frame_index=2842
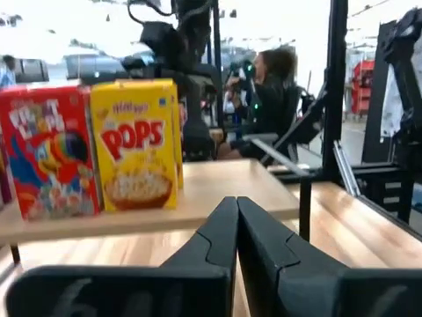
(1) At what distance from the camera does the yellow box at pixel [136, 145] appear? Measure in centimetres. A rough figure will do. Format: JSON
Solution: {"estimate_cm": 27}
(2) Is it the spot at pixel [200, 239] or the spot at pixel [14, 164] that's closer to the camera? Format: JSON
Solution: {"estimate": "spot at pixel [200, 239]"}
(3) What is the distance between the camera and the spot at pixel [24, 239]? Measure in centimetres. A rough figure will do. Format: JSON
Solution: {"estimate_cm": 25}
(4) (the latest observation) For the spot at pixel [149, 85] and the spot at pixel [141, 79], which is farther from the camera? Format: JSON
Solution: {"estimate": "spot at pixel [141, 79]"}
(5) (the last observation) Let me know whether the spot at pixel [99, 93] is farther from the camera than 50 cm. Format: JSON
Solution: {"estimate": false}
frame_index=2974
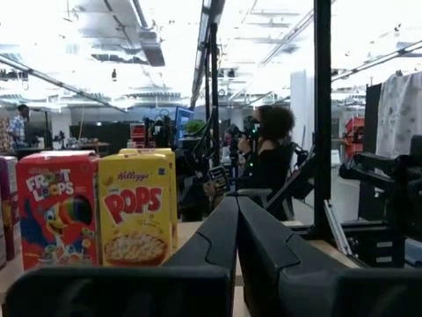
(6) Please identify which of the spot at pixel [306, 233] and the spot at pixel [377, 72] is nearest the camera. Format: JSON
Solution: {"estimate": "spot at pixel [306, 233]"}
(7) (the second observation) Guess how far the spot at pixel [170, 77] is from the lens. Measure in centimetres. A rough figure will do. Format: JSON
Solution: {"estimate_cm": 493}
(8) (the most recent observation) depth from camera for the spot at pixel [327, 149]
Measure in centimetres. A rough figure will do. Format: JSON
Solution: {"estimate_cm": 75}
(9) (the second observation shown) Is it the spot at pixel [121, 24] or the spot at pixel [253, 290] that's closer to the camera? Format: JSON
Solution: {"estimate": "spot at pixel [253, 290]"}
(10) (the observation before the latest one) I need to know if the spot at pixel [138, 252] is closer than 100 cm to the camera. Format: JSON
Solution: {"estimate": true}
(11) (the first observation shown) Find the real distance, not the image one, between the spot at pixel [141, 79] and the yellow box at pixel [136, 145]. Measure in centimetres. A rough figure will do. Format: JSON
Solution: {"estimate_cm": 27}
